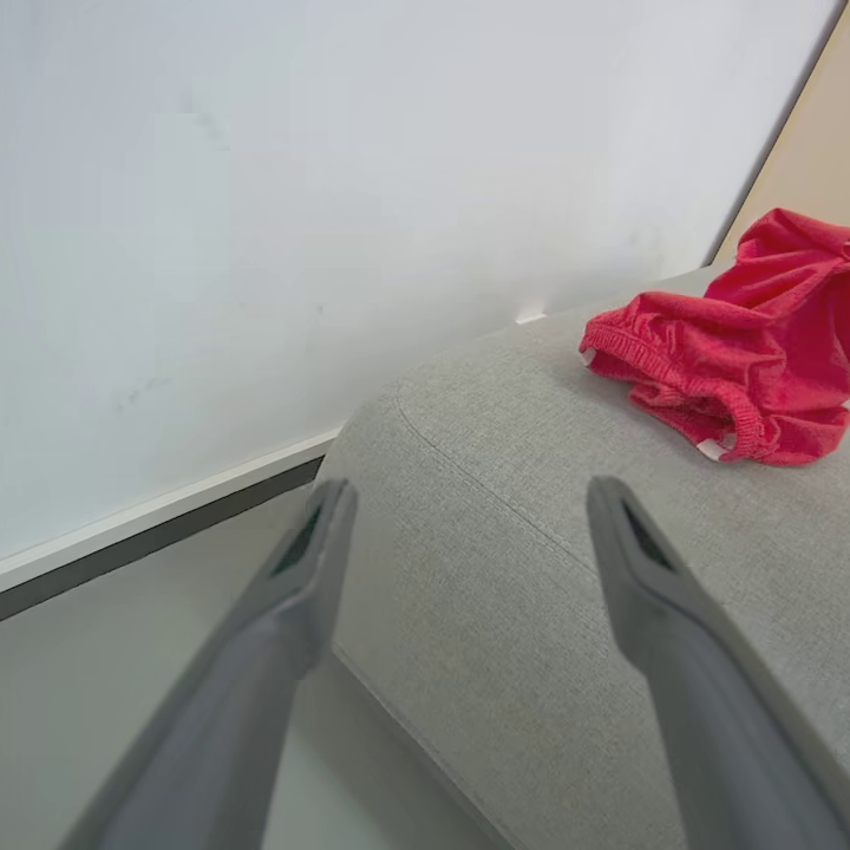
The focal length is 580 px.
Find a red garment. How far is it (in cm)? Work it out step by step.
Position in the image: (743, 358)
Edge pixels: (681, 431), (820, 222)
Apparent size = √((820 − 681)² + (431 − 222)²) = 251 px
True size ≈ 16.0 cm
Distance = focal length × true size ÷ apparent size = 580 × 16.0 ÷ 251 = 37.0 cm
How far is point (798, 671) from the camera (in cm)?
29.5
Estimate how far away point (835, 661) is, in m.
0.297
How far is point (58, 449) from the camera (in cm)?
48.1
